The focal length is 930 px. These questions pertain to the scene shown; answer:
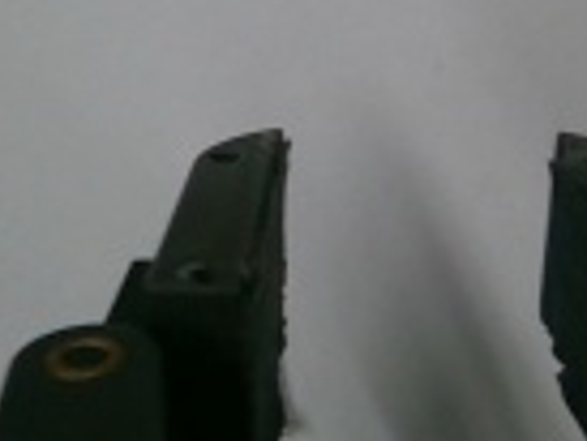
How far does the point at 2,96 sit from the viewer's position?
156mm

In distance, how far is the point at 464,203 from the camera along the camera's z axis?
0.458 feet

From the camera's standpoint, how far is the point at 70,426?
64 mm

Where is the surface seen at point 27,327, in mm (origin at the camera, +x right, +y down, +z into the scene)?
(-40, 16, 145)

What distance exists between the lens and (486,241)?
0.452 ft

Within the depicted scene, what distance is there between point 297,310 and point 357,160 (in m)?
0.025

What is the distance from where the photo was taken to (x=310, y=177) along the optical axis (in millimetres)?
144

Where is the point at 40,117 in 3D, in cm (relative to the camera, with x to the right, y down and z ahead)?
(-4.1, -1.7, 15.4)

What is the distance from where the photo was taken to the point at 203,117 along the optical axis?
15.0 centimetres

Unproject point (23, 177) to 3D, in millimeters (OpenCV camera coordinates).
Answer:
(-43, -7, 152)

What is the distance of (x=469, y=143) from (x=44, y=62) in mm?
72

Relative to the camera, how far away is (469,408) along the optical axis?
0.132 meters

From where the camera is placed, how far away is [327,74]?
0.486 ft

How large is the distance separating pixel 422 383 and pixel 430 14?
2.29 inches

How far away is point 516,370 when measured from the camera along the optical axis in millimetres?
133
